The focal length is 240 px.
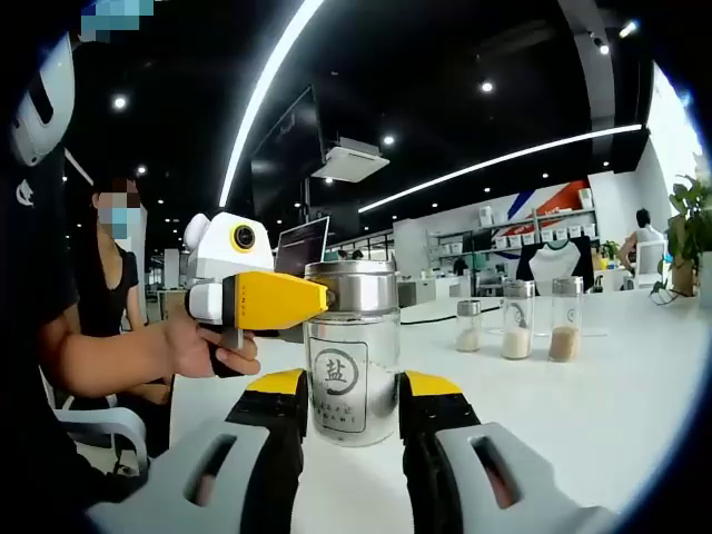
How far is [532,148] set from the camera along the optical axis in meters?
2.402

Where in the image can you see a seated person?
(112, 289)

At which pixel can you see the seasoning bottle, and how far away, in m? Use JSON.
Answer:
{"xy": [350, 367], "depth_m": 0.089}

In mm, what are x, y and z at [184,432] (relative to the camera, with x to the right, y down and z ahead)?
(-167, 163, 141)

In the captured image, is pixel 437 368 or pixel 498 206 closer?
pixel 437 368

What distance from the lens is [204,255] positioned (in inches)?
6.16

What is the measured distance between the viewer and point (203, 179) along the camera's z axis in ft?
11.677

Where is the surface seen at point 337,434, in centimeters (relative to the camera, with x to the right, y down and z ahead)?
(-0.7, 7.9, 9.0)

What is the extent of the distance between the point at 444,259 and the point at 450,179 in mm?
1953

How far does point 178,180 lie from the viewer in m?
3.327

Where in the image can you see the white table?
[579, 423]

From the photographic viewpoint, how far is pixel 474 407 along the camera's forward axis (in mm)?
191

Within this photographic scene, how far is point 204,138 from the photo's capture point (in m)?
2.480

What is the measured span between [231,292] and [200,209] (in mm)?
6090

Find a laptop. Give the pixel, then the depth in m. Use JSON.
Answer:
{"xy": [300, 245], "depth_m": 0.891}

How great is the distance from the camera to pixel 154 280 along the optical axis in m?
4.551

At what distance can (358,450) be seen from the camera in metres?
0.153

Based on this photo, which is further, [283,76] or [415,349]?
[283,76]

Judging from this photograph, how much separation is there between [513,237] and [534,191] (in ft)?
4.014

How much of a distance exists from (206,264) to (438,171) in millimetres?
4848

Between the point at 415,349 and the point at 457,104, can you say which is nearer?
the point at 415,349
